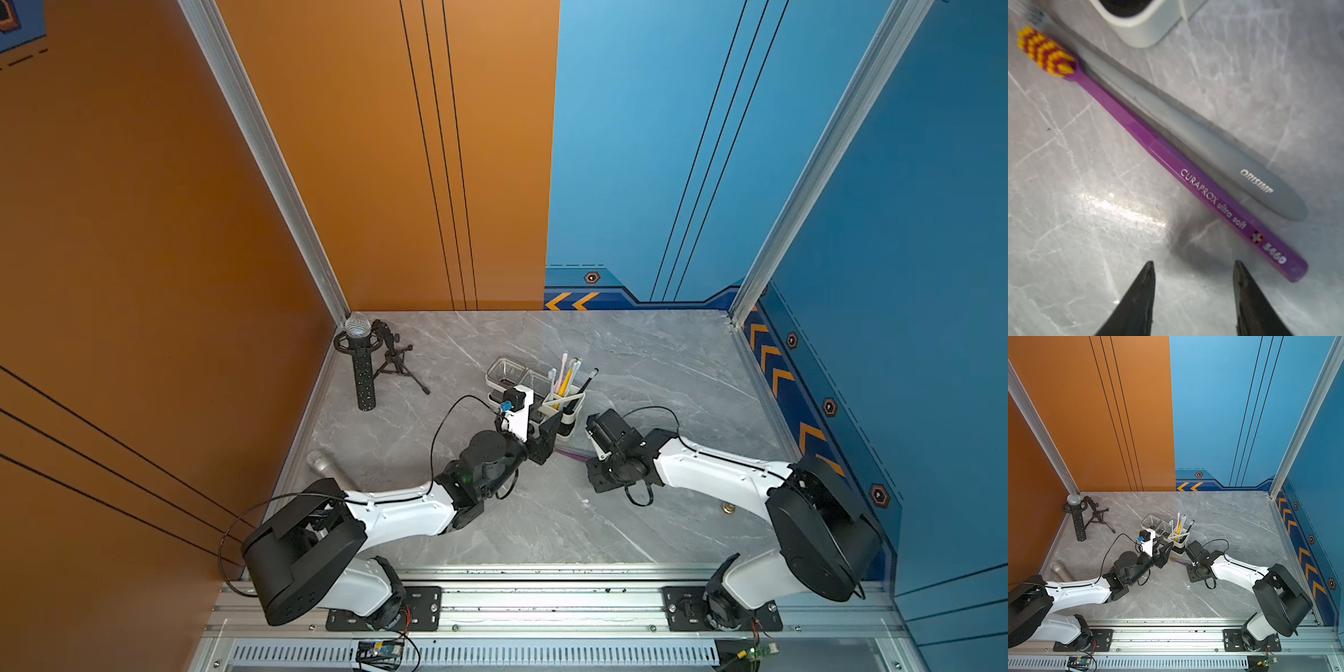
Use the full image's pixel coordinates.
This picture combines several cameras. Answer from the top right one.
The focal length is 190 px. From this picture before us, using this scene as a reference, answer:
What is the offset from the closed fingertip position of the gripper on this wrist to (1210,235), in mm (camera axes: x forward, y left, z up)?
(13, -10, 13)

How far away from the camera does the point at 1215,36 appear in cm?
9.3

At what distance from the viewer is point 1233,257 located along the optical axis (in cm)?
10.8

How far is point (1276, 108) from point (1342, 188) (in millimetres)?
53

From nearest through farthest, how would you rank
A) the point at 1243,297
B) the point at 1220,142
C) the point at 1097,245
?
the point at 1243,297 < the point at 1220,142 < the point at 1097,245

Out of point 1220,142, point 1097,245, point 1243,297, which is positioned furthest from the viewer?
point 1097,245

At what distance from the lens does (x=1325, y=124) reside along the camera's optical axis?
8.9 cm

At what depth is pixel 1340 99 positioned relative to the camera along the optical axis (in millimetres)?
87

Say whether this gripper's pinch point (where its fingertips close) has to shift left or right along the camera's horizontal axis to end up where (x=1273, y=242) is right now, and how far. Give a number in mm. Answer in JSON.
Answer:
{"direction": "right", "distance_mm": 43}

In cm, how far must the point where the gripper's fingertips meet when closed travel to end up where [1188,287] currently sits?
2.8

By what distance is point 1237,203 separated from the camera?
0.102 meters

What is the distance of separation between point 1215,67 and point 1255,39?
0.91 inches

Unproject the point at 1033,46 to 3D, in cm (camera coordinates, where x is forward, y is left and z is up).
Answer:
(9.4, 6.6, 5.3)

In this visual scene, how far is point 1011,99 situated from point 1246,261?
162mm

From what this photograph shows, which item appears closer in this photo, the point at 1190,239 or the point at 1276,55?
the point at 1276,55

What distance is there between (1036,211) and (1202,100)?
0.119 meters

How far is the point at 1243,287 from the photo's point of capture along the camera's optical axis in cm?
7.5

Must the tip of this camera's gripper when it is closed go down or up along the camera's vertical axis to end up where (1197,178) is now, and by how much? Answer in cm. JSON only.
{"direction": "up", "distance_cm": 4.4}

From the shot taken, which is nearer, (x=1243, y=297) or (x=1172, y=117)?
(x=1243, y=297)

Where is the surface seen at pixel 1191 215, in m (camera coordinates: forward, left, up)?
(0.109, -0.009, -0.025)

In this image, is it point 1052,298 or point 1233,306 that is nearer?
point 1233,306

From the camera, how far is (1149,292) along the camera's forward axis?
0.280ft

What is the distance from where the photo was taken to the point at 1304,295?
10.4cm

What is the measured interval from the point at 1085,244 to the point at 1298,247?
127mm

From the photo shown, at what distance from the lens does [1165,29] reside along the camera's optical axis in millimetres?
94

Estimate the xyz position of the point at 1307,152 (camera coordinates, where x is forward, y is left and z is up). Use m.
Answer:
(0.093, -0.069, 0.008)

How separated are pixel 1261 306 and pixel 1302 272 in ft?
0.168
